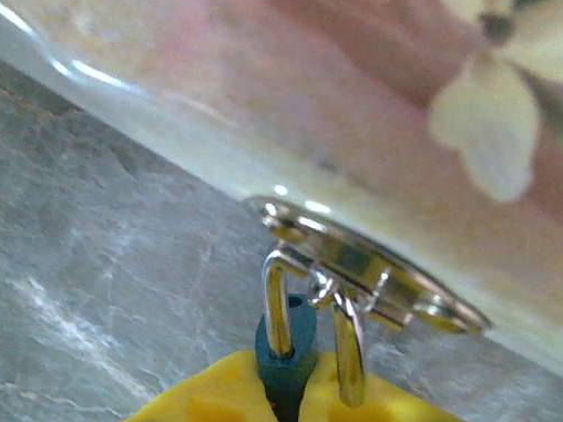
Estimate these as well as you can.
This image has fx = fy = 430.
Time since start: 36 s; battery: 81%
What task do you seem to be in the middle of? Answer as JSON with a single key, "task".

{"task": "putting a padlock on or taking it off a metal fitting"}

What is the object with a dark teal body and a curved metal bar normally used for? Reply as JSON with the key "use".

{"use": "locking something shut"}

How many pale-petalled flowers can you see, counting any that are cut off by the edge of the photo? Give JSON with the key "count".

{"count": 1}

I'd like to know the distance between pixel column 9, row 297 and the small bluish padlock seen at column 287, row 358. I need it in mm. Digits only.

83

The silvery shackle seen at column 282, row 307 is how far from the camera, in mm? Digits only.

76

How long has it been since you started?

It has been 36 seconds since I started.

